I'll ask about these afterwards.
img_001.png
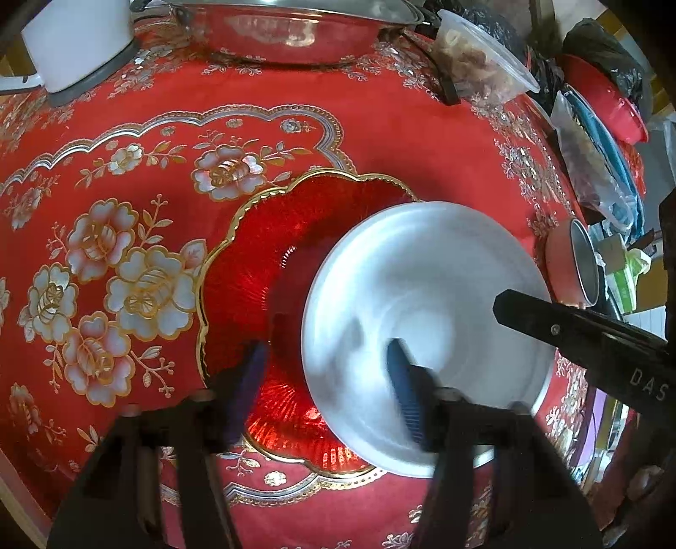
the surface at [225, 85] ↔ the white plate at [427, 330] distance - 238 millimeters.
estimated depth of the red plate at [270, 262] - 132 millimeters.
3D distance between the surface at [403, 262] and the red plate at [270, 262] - 68 millimeters.
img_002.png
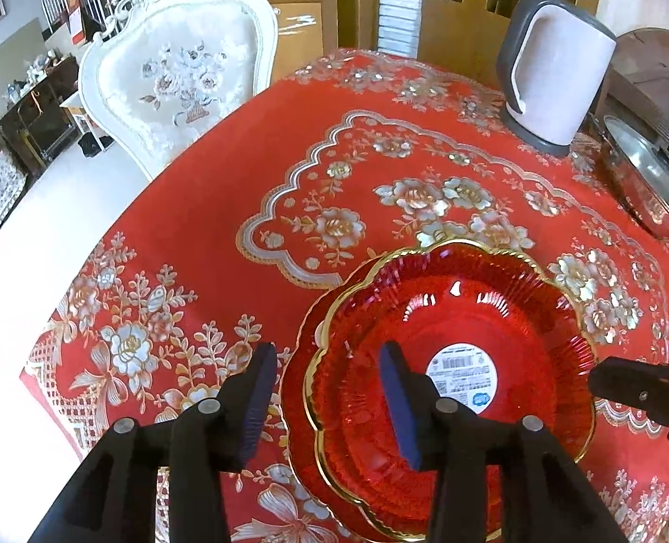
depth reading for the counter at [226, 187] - 307 millimeters.
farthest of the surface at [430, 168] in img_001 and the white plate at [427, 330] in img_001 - The surface at [430, 168] in img_001.
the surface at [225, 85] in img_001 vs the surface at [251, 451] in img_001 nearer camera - The surface at [251, 451] in img_001.
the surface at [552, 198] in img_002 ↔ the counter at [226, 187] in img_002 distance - 401 millimeters.
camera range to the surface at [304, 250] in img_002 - 264 millimeters.
